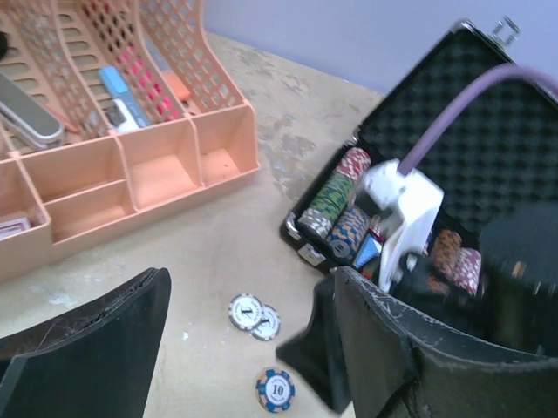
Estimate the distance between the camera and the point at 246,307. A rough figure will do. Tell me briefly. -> Looks like 41 cm.
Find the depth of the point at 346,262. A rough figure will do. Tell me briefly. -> Looks like 46 cm.
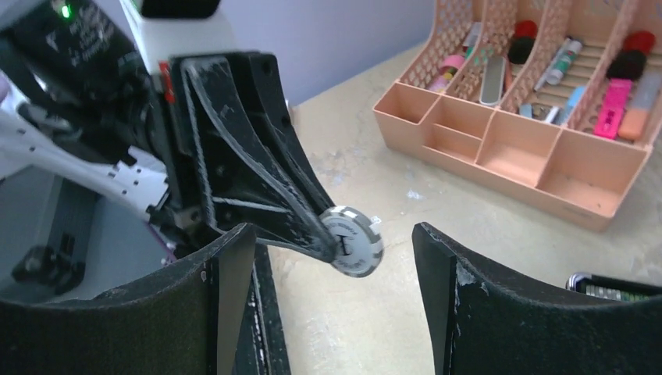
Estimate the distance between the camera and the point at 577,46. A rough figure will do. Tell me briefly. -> Looks like 53 cm.
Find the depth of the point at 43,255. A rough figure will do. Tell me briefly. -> Looks like 59 cm.
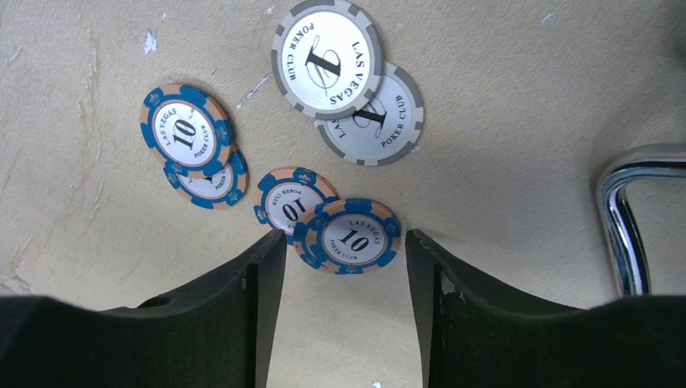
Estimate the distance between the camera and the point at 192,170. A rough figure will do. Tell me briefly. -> Looks like 15 cm.
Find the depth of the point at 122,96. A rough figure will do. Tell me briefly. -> Looks like 15 cm.
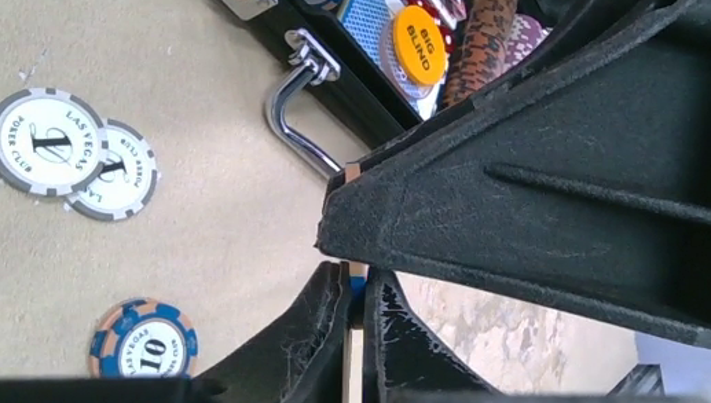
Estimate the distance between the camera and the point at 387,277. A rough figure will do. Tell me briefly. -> Looks like 13 cm.
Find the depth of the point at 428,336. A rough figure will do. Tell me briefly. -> Looks like 10 cm.
